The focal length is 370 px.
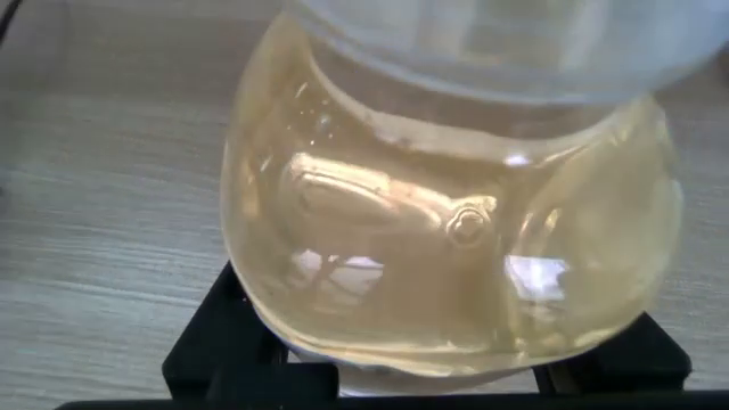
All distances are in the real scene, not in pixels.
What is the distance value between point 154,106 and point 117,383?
17.9 cm

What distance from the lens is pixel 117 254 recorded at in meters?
0.21

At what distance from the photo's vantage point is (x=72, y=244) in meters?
0.21

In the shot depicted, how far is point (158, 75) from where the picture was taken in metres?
0.27

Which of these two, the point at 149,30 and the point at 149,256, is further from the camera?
the point at 149,30

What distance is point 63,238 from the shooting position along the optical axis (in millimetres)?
211

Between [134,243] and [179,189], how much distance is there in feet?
0.13

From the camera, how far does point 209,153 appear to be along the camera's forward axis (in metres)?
0.24

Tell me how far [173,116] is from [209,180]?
0.06 meters

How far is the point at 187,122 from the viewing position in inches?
10.05

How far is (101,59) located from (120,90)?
0.124 feet

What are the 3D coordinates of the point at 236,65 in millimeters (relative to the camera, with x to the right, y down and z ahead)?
(-96, -106, 283)

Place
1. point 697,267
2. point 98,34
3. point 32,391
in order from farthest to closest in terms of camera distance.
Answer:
point 98,34 > point 697,267 > point 32,391

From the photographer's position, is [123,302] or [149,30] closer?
[123,302]

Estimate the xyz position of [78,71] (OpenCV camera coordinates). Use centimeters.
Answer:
(-21.1, -9.8, 27.3)

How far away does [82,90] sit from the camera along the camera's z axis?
10.42 inches

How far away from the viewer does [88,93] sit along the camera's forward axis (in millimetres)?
263

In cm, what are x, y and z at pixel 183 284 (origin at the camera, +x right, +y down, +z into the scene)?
(-9.8, 4.5, 20.3)

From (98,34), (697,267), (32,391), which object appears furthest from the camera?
(98,34)

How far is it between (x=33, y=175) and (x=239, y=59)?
0.16 m

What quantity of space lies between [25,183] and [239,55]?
0.17m

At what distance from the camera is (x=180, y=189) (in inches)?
9.06
